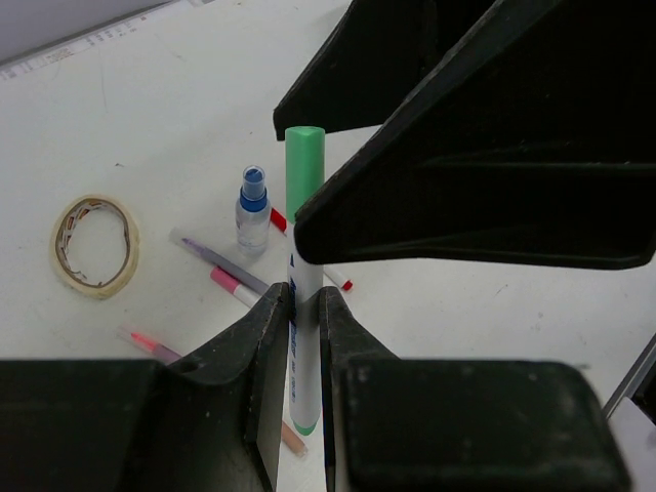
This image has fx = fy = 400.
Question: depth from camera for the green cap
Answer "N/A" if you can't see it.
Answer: approx. 122 mm

